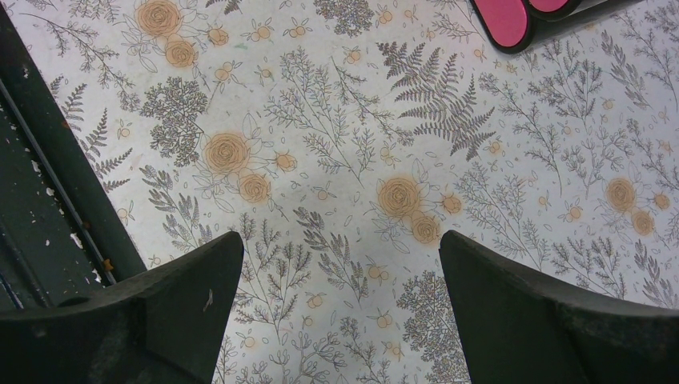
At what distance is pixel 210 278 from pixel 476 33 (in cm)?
39.4

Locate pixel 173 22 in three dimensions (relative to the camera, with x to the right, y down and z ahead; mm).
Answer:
(-163, -167, 330)

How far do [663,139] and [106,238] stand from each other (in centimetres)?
61.2

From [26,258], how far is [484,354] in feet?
1.166

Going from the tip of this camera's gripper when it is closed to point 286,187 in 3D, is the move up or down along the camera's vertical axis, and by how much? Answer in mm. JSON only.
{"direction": "up", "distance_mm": 26}

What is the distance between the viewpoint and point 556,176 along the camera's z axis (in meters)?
0.380

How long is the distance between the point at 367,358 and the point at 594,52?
0.436 metres

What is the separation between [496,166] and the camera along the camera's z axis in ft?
1.211

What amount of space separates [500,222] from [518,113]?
0.408 feet

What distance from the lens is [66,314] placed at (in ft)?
0.197

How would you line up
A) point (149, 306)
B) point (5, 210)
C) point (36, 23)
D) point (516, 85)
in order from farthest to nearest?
point (516, 85) → point (36, 23) → point (5, 210) → point (149, 306)

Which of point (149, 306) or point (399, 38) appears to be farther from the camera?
point (399, 38)

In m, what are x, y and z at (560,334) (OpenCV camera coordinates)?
(0.043, 0.027, 0.067)

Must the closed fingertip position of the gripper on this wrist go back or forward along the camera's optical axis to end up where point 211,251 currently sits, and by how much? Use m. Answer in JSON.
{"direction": "back", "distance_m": 0.035}

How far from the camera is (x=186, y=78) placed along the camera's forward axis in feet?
1.068

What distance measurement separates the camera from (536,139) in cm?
38.2

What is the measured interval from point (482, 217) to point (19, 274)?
0.421m

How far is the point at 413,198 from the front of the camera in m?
0.349

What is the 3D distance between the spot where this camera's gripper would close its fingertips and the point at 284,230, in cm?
18.3

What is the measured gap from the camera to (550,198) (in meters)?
0.376

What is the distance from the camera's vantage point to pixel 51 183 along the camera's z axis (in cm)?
29.7

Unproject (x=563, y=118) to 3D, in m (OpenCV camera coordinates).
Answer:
(0.251, -0.089, 0.391)

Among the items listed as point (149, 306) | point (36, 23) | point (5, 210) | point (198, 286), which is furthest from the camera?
point (36, 23)

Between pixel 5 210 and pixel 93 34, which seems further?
pixel 93 34

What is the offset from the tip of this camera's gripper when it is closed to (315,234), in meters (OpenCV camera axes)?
(-0.025, 0.018, 0.179)

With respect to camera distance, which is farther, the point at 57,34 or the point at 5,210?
the point at 57,34

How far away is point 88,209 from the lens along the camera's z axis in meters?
0.302
